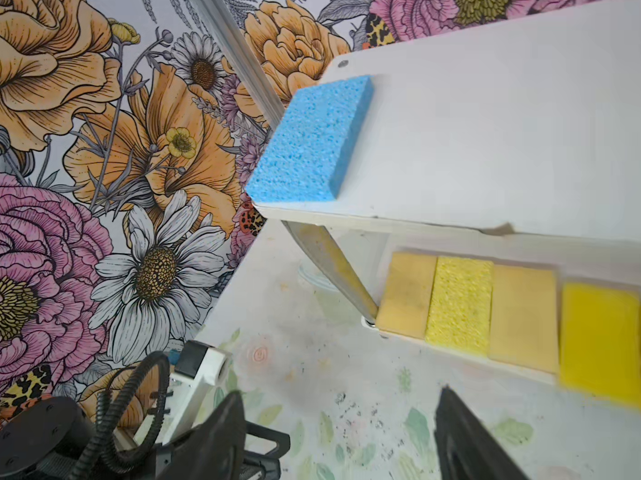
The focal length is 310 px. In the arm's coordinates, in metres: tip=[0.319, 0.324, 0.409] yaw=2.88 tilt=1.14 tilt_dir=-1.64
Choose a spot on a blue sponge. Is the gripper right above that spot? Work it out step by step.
Blue sponge: pixel (307, 155)
Going straight down, the gripper lands at: (383, 420)
Error right in the picture ≈ -0.042 m
Error up in the picture ≈ 0.160 m
Picture right, in the arm's axes = (cos(yaw), sin(yaw)) = (cos(2.88), sin(2.88)) = (-0.966, 0.259)
Picture up, in the arm's axes = (-sin(yaw), cos(yaw)) = (-0.259, -0.966)
Move = error right × picture right + error up × picture up = -0.042 × (-0.966, 0.259) + 0.160 × (-0.259, -0.966) = (-0.001, -0.165) m
Goal = tip + move = (0.319, 0.324) + (-0.001, -0.165) = (0.318, 0.159) m
Length of the move = √((-0.001)² + (-0.165)²) = 0.165 m
Lined up (within 0.02 m)? 0.165 ≥ 0.02, so no
